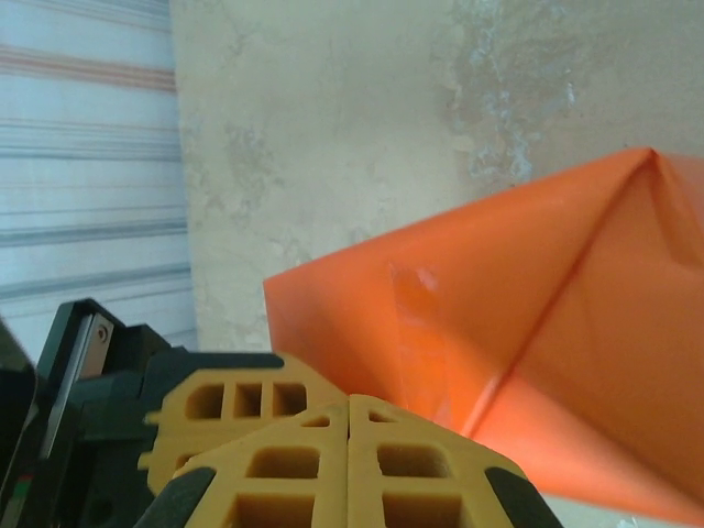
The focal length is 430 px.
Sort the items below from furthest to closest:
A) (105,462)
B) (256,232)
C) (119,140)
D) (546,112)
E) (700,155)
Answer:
(119,140)
(256,232)
(546,112)
(700,155)
(105,462)

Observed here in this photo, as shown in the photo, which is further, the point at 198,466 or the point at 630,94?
the point at 630,94

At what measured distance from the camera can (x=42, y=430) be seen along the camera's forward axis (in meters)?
0.12

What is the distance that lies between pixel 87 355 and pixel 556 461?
136 millimetres

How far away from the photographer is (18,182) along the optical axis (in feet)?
1.83

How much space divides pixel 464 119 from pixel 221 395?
0.726 ft

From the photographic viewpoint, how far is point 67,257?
1.988 feet

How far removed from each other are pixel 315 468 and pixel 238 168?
0.48 m

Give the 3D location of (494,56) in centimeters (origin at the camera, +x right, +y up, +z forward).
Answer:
(8.4, 11.9, 25.0)

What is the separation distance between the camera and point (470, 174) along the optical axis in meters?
0.27

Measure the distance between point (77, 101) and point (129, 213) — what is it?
6.48 inches

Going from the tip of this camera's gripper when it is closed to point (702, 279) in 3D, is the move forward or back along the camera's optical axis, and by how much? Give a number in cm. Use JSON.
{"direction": "back", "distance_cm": 2.2}

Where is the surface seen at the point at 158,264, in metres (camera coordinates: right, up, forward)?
(-0.303, -0.005, 0.688)

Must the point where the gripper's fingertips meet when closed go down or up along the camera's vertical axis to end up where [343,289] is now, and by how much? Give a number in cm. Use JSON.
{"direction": "up", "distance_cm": 2.5}

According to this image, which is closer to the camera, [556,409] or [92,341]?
[556,409]

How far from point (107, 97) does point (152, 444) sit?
0.64 metres

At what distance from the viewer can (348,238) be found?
0.37 metres

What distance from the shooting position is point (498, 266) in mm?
95

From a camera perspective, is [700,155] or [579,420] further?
[700,155]

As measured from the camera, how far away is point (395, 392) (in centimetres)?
12.5

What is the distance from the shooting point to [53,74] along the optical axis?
0.57 meters

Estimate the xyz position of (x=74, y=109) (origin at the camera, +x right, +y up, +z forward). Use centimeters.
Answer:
(-37.6, 20.8, 58.7)

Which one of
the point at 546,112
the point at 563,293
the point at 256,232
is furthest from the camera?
the point at 256,232

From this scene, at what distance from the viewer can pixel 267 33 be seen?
42.7 centimetres

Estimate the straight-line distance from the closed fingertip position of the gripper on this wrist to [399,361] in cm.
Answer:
3.2

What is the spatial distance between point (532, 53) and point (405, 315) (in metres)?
0.19

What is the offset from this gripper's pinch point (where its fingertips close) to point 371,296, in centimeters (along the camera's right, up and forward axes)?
(0.6, 2.3, 3.5)
